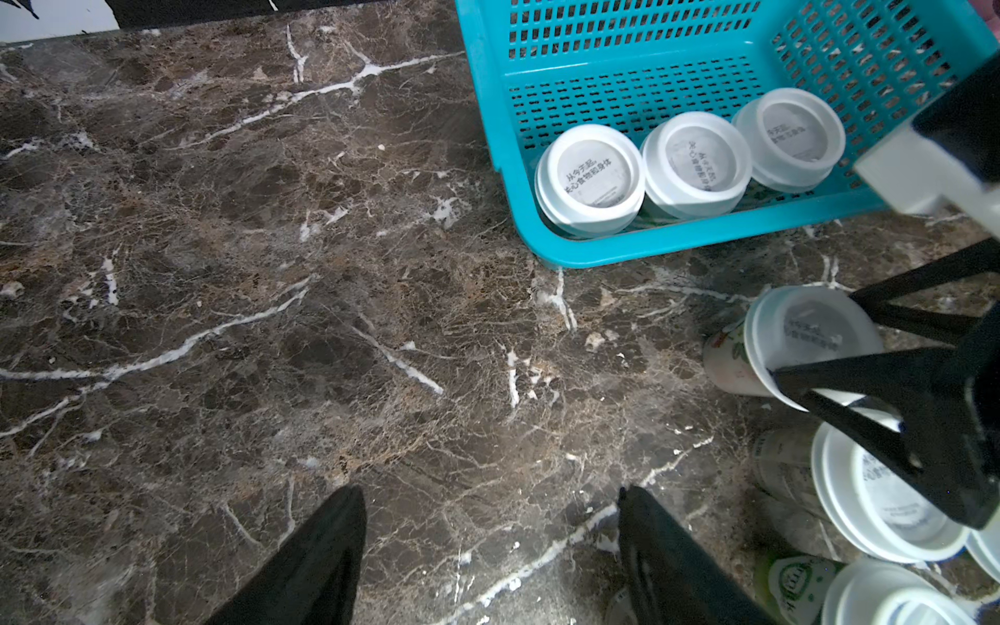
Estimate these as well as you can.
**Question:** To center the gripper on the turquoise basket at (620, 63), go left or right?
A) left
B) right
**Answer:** B

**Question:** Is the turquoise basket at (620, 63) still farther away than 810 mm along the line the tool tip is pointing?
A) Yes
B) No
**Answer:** B

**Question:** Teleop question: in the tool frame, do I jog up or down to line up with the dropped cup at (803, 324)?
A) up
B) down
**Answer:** B

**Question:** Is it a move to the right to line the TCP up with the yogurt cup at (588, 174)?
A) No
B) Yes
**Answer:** B

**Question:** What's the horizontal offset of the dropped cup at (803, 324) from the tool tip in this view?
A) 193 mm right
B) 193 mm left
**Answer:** A

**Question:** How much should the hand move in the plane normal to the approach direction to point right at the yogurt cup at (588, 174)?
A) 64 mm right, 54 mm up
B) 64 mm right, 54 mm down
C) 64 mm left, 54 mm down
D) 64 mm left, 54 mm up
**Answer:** A

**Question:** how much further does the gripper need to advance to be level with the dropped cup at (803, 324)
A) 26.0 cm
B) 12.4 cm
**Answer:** B

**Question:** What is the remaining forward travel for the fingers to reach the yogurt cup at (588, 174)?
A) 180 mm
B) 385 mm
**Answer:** A

